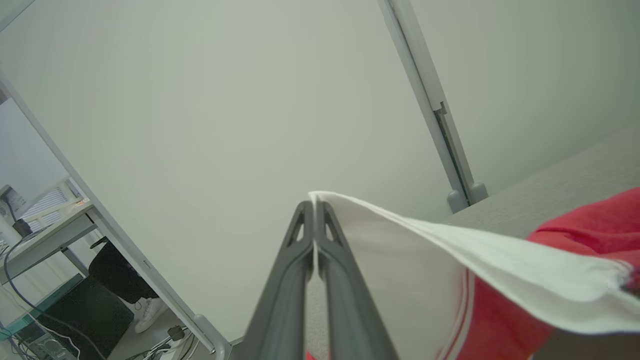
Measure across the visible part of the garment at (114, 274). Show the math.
Physical span: about 37.6 cm
Edge pixels: (97, 255), (138, 300)
Apparent span = sqrt((138 - 97)^2 + (300 - 255)^2) = 61 px
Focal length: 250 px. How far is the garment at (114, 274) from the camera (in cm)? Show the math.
Depth = focal length * physical span / apparent span = 250 * 37.6 / 61 = 154.1 cm
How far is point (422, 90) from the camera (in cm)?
63.8
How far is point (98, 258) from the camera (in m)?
1.400
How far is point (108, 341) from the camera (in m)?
1.461
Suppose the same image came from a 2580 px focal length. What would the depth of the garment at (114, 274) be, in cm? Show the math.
Depth = focal length * physical span / apparent span = 2580 * 37.6 / 61 = 1590.3 cm
